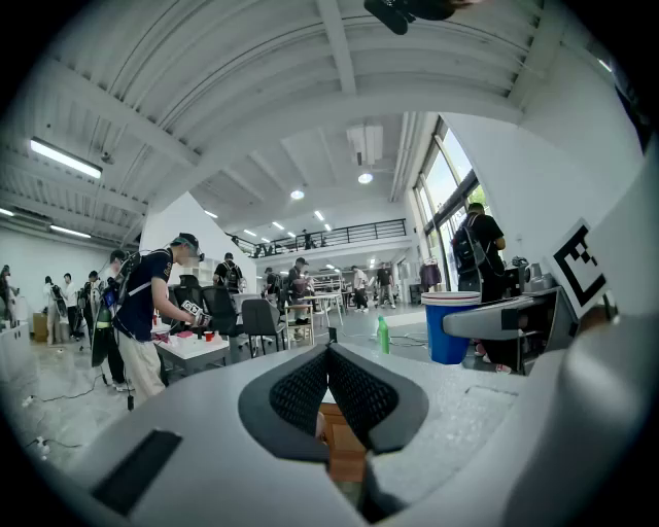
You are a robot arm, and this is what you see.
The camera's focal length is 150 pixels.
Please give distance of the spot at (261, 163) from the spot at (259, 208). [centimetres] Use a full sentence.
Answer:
The spot at (259, 208) lies at a distance from the spot at (261, 163) of about 237.2 cm.
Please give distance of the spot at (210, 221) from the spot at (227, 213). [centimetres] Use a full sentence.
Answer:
The spot at (227, 213) lies at a distance from the spot at (210, 221) of about 417.9 cm.
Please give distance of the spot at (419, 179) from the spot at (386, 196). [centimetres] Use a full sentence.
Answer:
The spot at (386, 196) lies at a distance from the spot at (419, 179) of about 168.1 cm.
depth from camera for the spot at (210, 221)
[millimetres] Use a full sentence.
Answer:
The distance from the camera to the spot at (210, 221) is 3696 mm.
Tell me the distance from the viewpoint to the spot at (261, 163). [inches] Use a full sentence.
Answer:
The spot at (261, 163) has a depth from the camera of 200.8 in.
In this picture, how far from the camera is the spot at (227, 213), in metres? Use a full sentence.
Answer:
In camera coordinates, the spot at (227, 213) has a depth of 7.073 m.
